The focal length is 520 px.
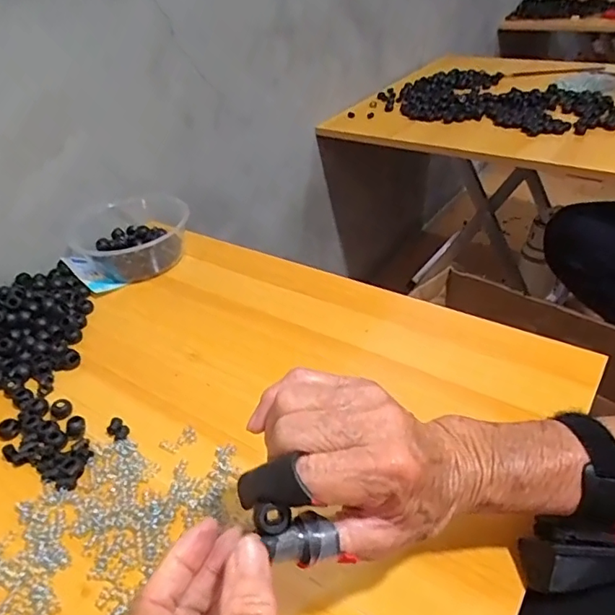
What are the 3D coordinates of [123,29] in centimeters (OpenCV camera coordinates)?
(-22.5, -33.8, 63.7)

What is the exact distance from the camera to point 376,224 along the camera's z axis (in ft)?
5.67

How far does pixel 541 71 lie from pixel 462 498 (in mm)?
1176

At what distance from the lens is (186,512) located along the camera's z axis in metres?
0.38

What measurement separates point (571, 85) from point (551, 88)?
0.144 feet

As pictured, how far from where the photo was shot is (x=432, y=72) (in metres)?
1.21

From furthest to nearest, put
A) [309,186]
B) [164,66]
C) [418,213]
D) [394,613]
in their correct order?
[418,213]
[309,186]
[164,66]
[394,613]

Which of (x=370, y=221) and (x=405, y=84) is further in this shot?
(x=370, y=221)

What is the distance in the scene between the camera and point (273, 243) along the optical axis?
98.4 cm

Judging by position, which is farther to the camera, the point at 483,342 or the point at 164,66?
the point at 164,66

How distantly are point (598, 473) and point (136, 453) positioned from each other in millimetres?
328

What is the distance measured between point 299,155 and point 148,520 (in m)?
0.75

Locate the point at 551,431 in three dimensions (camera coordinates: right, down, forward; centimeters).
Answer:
(14.6, 7.4, 31.3)

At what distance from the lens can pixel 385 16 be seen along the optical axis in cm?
109.9

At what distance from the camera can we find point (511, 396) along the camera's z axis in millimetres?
435

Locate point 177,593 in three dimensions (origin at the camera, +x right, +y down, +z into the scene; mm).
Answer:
(-56, 124, 226)

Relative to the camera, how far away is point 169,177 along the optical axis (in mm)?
757

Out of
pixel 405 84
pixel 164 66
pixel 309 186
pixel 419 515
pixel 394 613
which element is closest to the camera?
pixel 419 515

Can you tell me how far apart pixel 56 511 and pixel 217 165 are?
0.60m

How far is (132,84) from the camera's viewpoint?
0.67 meters

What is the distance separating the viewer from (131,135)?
68.2cm

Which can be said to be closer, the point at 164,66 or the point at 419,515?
the point at 419,515

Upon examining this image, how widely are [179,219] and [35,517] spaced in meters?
0.43
